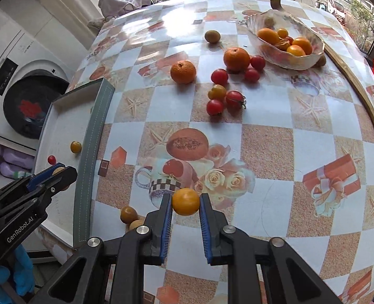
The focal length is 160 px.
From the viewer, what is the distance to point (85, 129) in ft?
0.859

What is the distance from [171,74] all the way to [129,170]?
0.147 m

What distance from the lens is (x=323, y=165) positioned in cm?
14.5

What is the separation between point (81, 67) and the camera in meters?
0.366

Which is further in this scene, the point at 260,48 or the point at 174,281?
the point at 260,48

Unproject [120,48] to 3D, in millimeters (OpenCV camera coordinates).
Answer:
(-164, -262, 322)

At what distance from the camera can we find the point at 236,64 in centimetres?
19.1

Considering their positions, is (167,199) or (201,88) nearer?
(167,199)

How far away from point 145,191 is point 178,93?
0.473 feet

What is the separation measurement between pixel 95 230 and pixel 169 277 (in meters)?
0.134

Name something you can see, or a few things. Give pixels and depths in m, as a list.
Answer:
- yellow-orange fruit [185, 201]: 0.111 m
- tabletop [267, 149]: 0.171 m

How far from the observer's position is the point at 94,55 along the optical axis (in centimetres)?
36.1

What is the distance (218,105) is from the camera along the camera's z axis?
183 millimetres

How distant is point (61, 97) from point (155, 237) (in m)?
0.401

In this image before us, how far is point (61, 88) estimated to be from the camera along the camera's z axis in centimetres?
49.9

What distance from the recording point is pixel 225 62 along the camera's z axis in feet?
0.660

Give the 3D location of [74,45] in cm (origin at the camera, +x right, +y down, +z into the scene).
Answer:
(-93.1, -90.0, 89.0)

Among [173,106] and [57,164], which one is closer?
[57,164]
